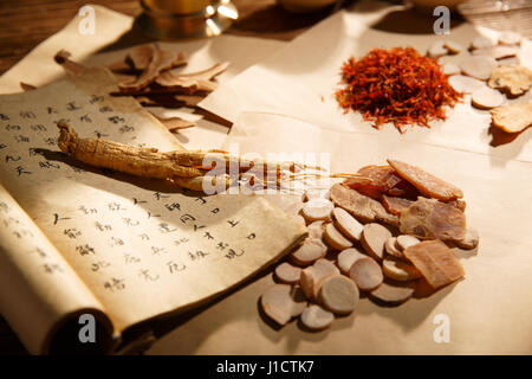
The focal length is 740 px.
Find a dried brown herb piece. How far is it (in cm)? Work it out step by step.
Location: (426, 181)
Edges: (388, 161), (462, 197)
Apparent size = √((462 - 388)² + (197 - 161)²) = 82 px
True size ≈ 4.7 cm
Depth = focal length × true size / apparent size = 740 × 4.7 / 82 = 42.4 cm
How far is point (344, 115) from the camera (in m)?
0.502
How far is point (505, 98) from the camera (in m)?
0.506
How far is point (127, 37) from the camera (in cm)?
58.7
